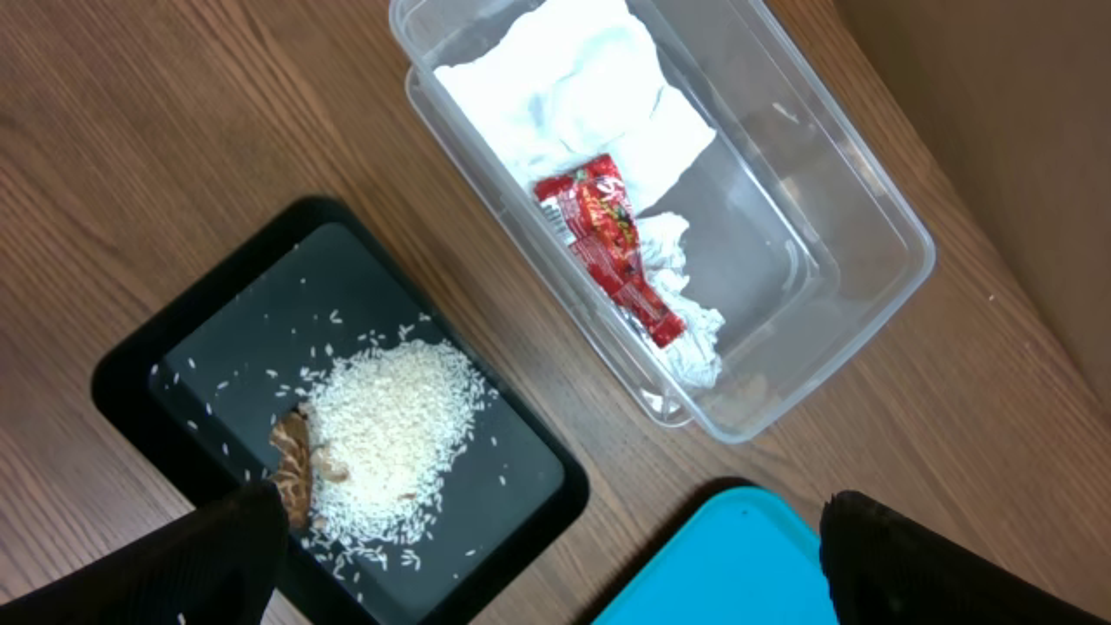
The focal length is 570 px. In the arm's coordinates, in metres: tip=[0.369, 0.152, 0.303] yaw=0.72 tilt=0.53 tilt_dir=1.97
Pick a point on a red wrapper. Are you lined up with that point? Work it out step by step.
Red wrapper: pixel (584, 200)
Spot straight below the gripper: (477, 379)
Offset right in the image: about 0.067 m
Offset up in the image: about 0.122 m
Image right, in the arm's axes = (cos(yaw), sin(yaw)) = (cos(0.72), sin(0.72)) = (0.752, 0.659)
Image up, in the arm's axes = (-sin(yaw), cos(yaw)) = (-0.659, 0.752)
Move = offset right * image right + offset up * image up = 0.067 * (0.752, 0.659) + 0.122 * (-0.659, 0.752) = (-0.030, 0.136) m
New position = tip + move = (0.369, 0.152) + (-0.030, 0.136) = (0.339, 0.288) m
Distance to move = sqrt((-0.030)^2 + 0.136^2) = 0.139 m
Lined up (within 0.02 m)? 0.139 >= 0.02, so no
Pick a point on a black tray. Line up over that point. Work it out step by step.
Black tray: pixel (315, 268)
Spot straight below the gripper: (477, 379)
Offset right in the image: about -0.111 m
Offset up in the image: about 0.075 m
Image right, in the arm's axes = (cos(yaw), sin(yaw)) = (cos(0.72), sin(0.72)) = (0.752, 0.659)
Image up, in the arm's axes = (-sin(yaw), cos(yaw)) = (-0.659, 0.752)
Move = offset right * image right + offset up * image up = -0.111 * (0.752, 0.659) + 0.075 * (-0.659, 0.752) = (-0.133, -0.017) m
New position = tip + move = (0.369, 0.152) + (-0.133, -0.017) = (0.236, 0.135) m
Distance to move = sqrt((-0.133)^2 + (-0.017)^2) = 0.134 m
Already lined up (within 0.02 m)? 0.134 >= 0.02, so no
